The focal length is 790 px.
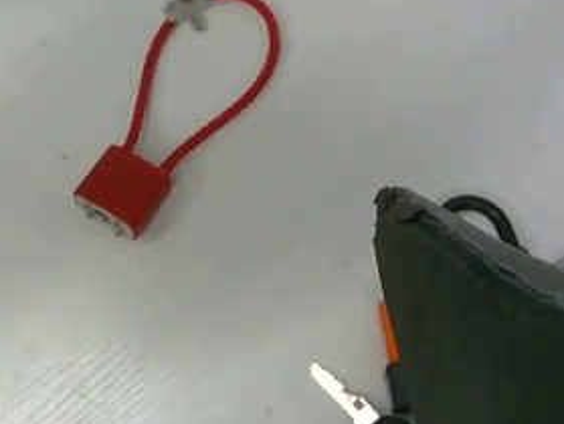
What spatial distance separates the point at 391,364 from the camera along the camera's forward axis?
1.075 feet

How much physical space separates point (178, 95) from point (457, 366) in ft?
0.923

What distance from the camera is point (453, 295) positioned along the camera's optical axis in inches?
4.65

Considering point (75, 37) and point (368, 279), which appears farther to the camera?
point (75, 37)

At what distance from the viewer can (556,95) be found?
0.368 meters

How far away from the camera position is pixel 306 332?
0.339 metres

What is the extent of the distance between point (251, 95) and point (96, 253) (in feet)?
0.339

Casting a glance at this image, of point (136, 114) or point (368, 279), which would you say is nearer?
point (368, 279)

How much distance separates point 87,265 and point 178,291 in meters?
0.044

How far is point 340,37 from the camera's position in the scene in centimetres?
38.4

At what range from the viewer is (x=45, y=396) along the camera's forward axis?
1.098ft

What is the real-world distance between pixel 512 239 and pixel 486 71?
81 millimetres

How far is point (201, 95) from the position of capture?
0.378 metres

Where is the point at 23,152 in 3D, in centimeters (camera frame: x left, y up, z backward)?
(12.6, 2.9, -37.3)

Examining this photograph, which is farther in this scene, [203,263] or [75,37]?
[75,37]

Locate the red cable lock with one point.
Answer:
(122, 186)

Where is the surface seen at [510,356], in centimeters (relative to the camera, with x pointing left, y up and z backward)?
(-2.7, -1.7, -10.1)

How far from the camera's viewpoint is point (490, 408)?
0.108m
